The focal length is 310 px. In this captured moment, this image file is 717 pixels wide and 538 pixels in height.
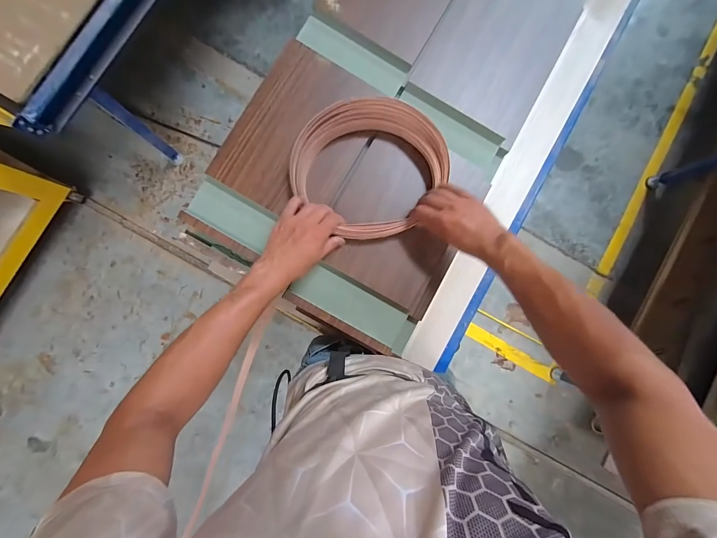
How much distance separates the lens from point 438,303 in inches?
30.94

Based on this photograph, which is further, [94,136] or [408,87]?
[94,136]

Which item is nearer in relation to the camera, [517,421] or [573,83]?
[573,83]

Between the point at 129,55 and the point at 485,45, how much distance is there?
1458 millimetres

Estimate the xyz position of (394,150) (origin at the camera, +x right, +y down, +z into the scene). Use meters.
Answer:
(0.066, -0.219, 0.565)

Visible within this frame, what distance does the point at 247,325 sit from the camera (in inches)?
16.31

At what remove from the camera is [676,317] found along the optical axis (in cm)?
114.7

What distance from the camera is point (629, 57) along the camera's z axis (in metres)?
1.454

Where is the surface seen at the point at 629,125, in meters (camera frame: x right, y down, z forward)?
(1.288, -0.680, 1.455)

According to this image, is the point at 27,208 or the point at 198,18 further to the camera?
the point at 198,18

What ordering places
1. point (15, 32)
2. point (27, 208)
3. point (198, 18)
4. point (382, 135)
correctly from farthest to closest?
point (198, 18) > point (27, 208) > point (15, 32) > point (382, 135)

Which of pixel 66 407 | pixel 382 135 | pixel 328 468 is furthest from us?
pixel 66 407

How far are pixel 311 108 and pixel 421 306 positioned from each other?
41.5 cm

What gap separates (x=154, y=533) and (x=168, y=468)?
0.265ft

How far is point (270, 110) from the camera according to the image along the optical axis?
552mm

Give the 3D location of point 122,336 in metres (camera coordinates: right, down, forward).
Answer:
(-0.996, 0.285, 1.294)

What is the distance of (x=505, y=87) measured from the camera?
1.926 feet

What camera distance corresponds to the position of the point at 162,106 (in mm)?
1352

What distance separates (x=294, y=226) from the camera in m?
0.470

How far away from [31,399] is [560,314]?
1803 mm

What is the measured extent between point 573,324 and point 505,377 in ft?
3.945

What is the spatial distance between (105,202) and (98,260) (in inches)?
9.94

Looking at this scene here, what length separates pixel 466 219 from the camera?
465mm
